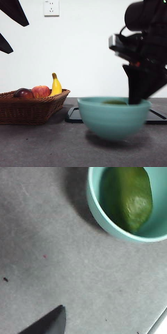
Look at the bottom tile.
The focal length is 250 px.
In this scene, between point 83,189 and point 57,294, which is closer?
point 57,294

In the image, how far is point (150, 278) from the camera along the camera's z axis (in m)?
0.32

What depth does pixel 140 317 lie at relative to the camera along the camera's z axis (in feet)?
0.99

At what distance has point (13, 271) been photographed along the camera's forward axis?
10.68 inches

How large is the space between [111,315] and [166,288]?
8.5 centimetres

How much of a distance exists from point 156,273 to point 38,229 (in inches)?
6.14

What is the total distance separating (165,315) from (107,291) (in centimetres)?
8.5

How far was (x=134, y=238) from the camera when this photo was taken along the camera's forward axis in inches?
10.21

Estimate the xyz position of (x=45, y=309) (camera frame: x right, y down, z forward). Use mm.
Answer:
(-38, 60, 273)

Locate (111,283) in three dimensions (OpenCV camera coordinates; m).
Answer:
(0.032, 0.039, 0.301)

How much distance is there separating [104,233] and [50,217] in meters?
0.07

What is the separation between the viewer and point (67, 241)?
0.30 metres

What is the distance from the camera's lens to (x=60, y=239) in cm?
29.4

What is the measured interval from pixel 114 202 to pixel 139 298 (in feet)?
0.39

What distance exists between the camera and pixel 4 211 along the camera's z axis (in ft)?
0.92

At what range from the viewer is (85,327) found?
28.1 centimetres

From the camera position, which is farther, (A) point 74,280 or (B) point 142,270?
(B) point 142,270

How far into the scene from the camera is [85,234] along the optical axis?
304 mm

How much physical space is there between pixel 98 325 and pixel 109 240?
10.1cm

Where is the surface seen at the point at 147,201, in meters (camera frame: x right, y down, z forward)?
(0.071, -0.056, 0.280)
